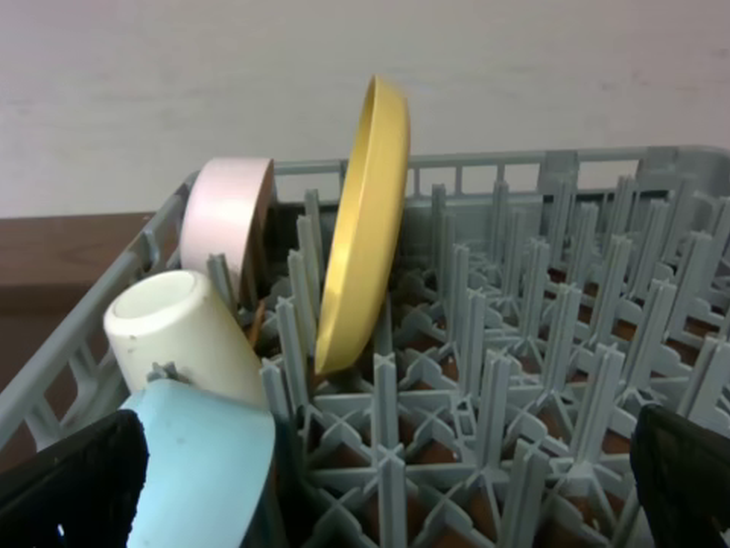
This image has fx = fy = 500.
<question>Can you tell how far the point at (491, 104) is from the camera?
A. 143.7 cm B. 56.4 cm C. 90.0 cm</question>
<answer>B. 56.4 cm</answer>
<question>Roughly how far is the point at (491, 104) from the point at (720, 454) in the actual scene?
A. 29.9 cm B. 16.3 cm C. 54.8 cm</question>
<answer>C. 54.8 cm</answer>
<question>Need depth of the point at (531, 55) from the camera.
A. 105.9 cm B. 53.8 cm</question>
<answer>B. 53.8 cm</answer>
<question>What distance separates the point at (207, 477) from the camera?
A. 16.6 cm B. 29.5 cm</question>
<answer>A. 16.6 cm</answer>
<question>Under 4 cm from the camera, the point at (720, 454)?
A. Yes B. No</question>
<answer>B. No</answer>
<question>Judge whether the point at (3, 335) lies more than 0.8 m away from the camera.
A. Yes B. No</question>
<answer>B. No</answer>
